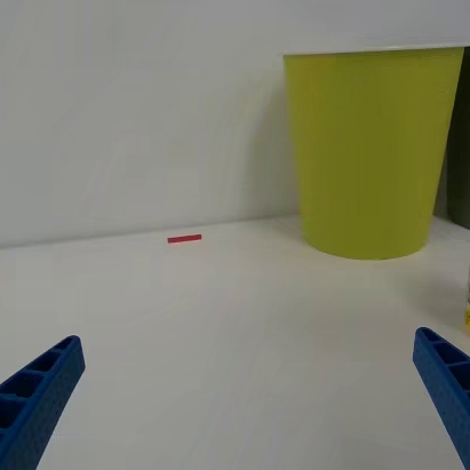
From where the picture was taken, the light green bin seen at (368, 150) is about 47 centimeters away.
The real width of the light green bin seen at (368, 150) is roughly 17 centimeters.
